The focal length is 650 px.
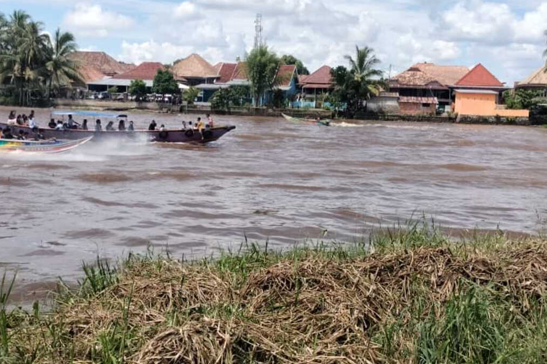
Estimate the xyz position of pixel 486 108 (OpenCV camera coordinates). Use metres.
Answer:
(18.68, -6.48, 56.43)

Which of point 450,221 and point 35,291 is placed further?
point 450,221

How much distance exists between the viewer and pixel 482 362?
13.2 feet

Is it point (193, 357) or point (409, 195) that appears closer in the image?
point (193, 357)

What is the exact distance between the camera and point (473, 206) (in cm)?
1452

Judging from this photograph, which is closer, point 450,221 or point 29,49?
point 450,221

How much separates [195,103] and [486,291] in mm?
56799

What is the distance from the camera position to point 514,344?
4.11m

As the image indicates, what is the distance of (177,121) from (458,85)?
27545 millimetres

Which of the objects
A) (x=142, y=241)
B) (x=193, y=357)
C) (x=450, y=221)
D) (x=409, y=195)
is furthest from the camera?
(x=409, y=195)

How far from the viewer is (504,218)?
13.1 m

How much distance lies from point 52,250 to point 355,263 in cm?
530

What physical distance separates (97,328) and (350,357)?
5.45 ft

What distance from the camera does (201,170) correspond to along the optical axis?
2032 centimetres

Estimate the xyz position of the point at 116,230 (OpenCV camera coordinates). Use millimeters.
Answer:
(-2578, 791, 10759)

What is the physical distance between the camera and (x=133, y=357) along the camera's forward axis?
11.9 ft

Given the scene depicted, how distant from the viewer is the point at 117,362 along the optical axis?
12.2 feet

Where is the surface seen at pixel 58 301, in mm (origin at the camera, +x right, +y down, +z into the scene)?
(-1749, 976, 5328)

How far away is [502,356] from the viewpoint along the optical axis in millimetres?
3880

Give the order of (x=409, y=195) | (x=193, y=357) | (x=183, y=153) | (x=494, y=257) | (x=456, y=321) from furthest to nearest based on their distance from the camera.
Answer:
(x=183, y=153) → (x=409, y=195) → (x=494, y=257) → (x=456, y=321) → (x=193, y=357)

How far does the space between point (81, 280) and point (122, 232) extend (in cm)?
343

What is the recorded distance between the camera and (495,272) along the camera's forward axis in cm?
531

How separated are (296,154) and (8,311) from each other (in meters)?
22.1
